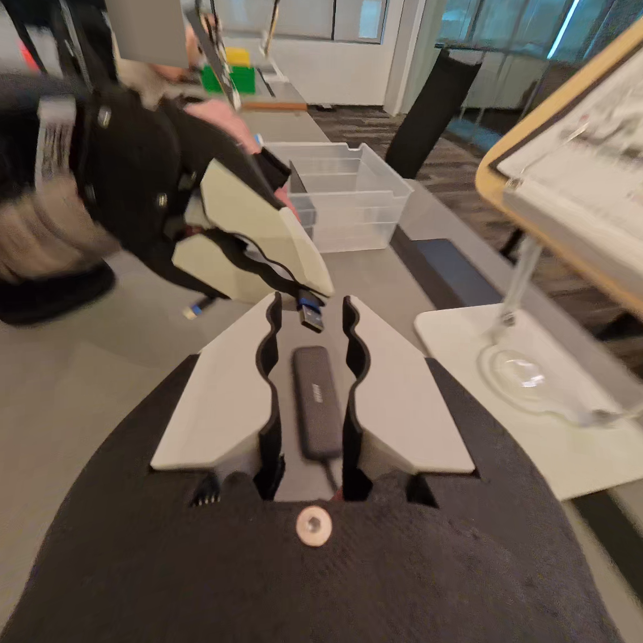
- depth of point 487,98 (inches): 175.9
- distance from camera to point 166,128 (inches): 5.4
- extra camera distance point 91,56 compared to point 19,331 (inches): 40.6
